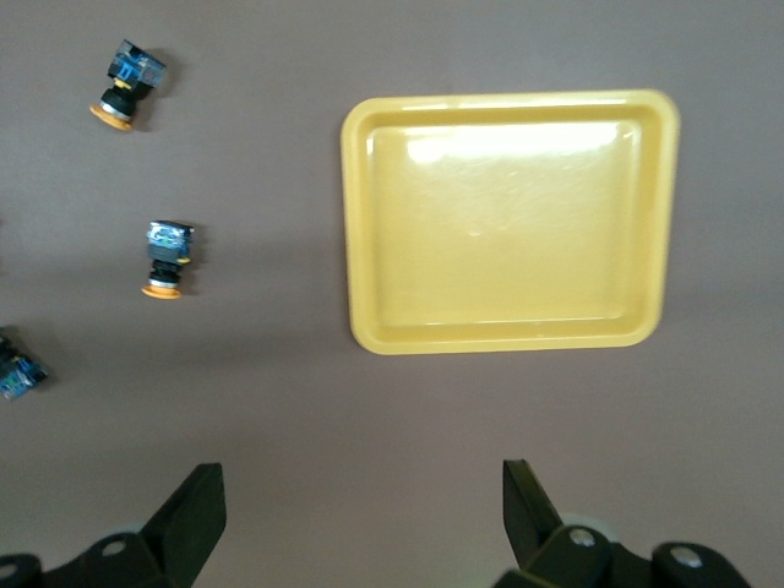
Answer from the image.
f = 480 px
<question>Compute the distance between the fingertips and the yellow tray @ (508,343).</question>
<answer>14.7 inches.</answer>
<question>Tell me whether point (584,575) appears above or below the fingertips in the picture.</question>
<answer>Below.</answer>
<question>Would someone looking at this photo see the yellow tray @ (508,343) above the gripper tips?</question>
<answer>Yes.</answer>
